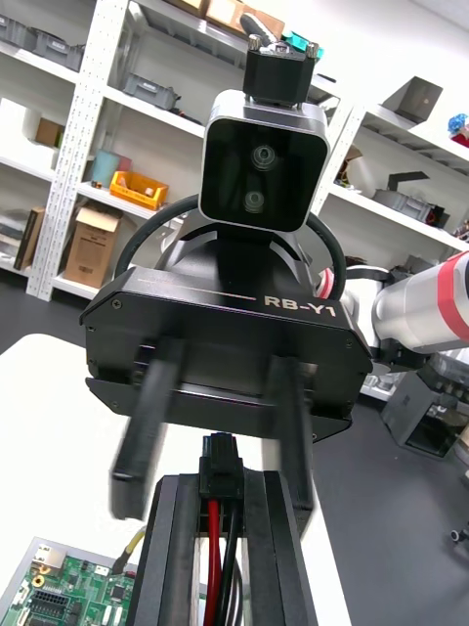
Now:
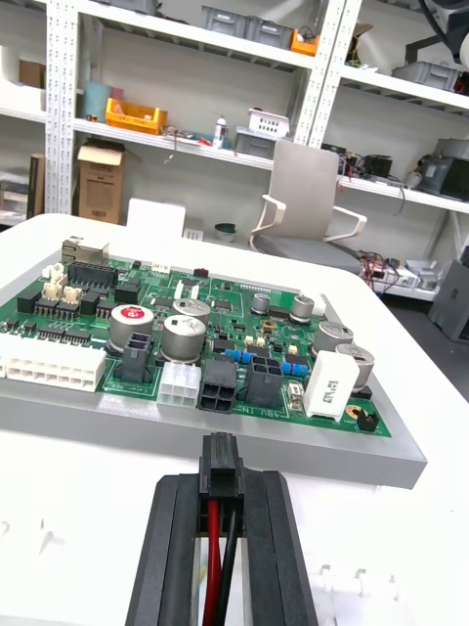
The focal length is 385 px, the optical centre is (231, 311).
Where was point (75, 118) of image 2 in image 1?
[81, 183]
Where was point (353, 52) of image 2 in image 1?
[342, 173]
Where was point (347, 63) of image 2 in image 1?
[336, 181]
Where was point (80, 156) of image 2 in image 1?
[78, 218]
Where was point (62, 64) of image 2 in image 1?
[78, 135]
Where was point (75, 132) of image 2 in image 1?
[78, 195]
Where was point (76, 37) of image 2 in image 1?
[97, 116]
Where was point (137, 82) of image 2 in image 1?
[146, 155]
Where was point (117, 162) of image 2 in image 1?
[112, 229]
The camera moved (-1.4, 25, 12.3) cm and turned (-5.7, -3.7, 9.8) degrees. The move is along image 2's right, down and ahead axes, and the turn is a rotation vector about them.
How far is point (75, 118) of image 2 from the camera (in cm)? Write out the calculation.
In image 1: (81, 183)
Lens distortion: small
Without the rotation = (81, 183) rotated by (5.7, 3.7, -9.8) degrees = (81, 169)
Shift in y = 169 - 118 = 51 px
Pixels from centre = 169 - 311 = -142 px
Depth = (focal length * move down - pixels from centre * move ahead) / shift = (385 * 25 - (-142) * 12.3) / 51 = (9625 - (-1746.6)) / 51 = 11371.6 / 51 = 223.0 cm
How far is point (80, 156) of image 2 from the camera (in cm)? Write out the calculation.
In image 1: (78, 218)
Lens distortion: small
Without the rotation = (78, 218) rotated by (5.7, 3.7, -9.8) degrees = (86, 205)
Shift in y = 205 - 156 = 49 px
Pixels from centre = 205 - 311 = -106 px
Depth = (focal length * move down - pixels from centre * move ahead) / shift = (385 * 25 - (-106) * 12.3) / 49 = (9625 - (-1303.8)) / 49 = 10928.8 / 49 = 223.0 cm
